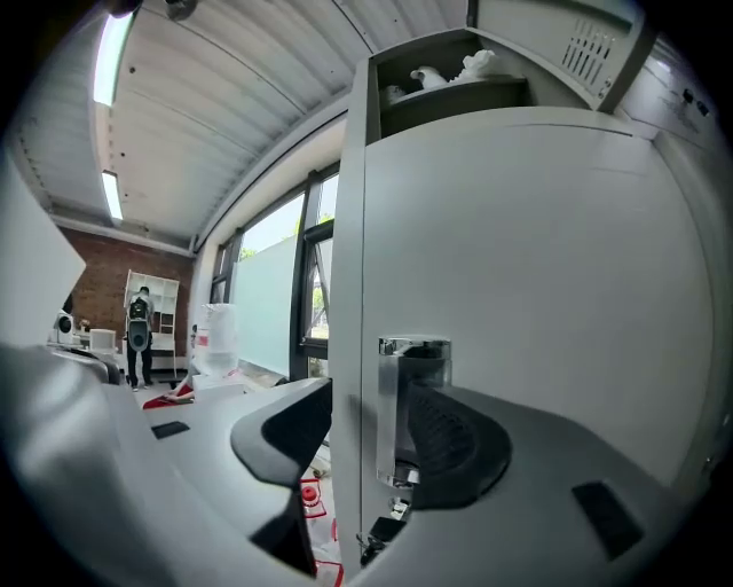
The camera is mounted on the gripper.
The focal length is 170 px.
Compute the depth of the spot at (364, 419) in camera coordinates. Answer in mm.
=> I'd say 97 mm.
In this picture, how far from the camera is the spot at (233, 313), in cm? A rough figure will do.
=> Around 94 cm.
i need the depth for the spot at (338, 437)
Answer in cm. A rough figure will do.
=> Its depth is about 11 cm.
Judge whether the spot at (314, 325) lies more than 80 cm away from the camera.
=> yep
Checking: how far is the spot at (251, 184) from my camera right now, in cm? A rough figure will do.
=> Roughly 154 cm.
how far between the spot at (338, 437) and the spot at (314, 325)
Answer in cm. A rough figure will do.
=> approx 119 cm
